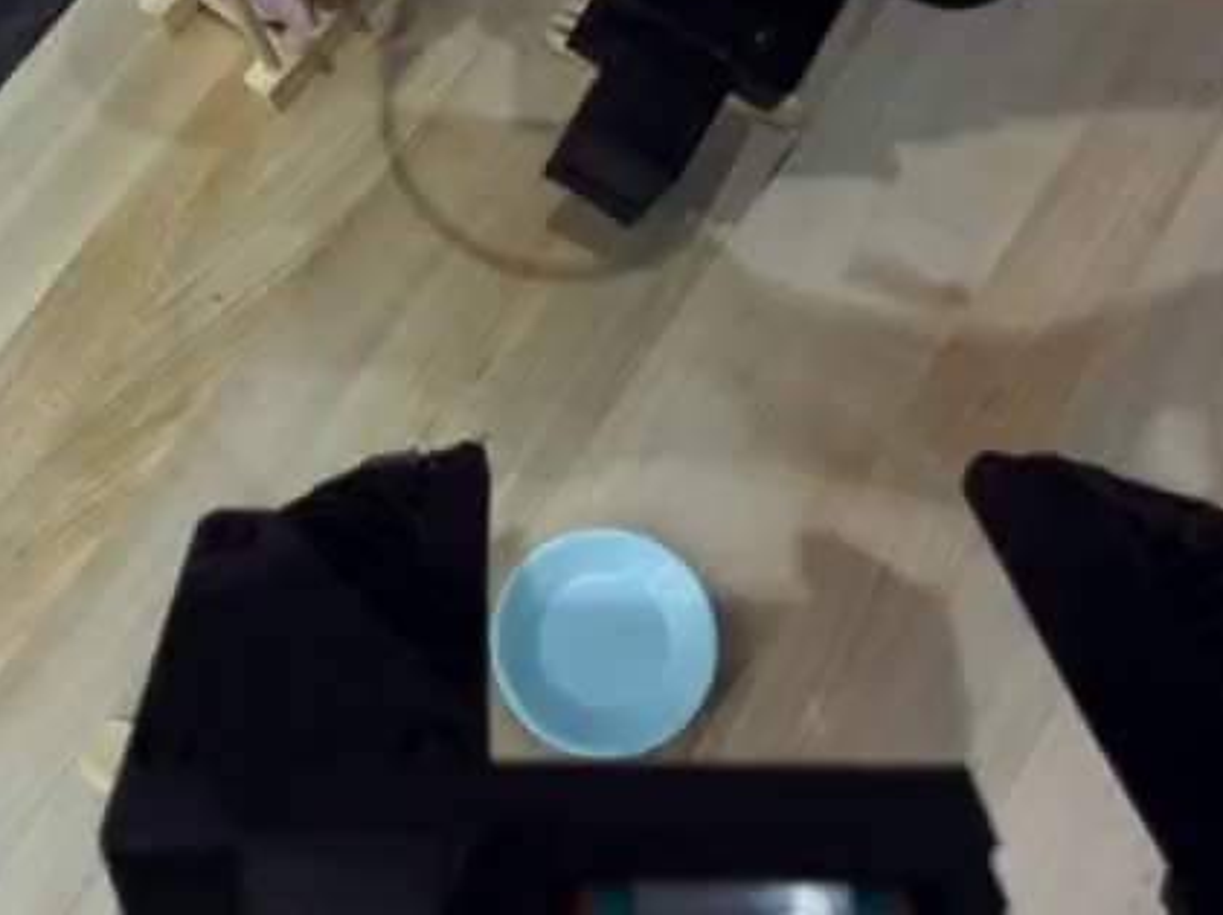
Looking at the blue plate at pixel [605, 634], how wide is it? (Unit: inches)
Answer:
3.0
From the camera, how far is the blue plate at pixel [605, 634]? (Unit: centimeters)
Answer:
37.7
